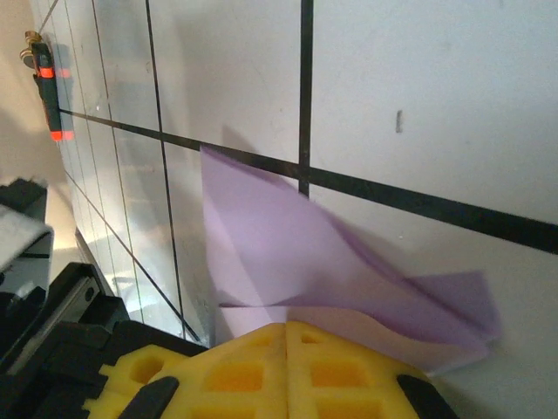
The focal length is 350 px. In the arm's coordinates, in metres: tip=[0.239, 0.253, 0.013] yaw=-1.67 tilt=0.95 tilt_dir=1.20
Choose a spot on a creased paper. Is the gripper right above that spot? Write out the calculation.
Creased paper: pixel (289, 244)
Where the gripper would land: (303, 332)
Error right in the picture ≈ -0.005 m
Error up in the picture ≈ 0.026 m
Picture right, in the arm's axes = (cos(yaw), sin(yaw)) = (cos(-1.67), sin(-1.67)) = (-0.099, -0.995)
Picture up, in the arm's axes = (-sin(yaw), cos(yaw)) = (0.995, -0.099)
Move = error right · picture right + error up · picture up = -0.005 · (-0.099, -0.995) + 0.026 · (0.995, -0.099) = (0.026, 0.002) m
Target = tip + move = (0.239, 0.253) + (0.026, 0.002) = (0.265, 0.255) m
Distance to move = √(0.026² + 0.002²) = 0.026 m
Lined up (within 0.02 m)? 0.026 ≥ 0.02, so no
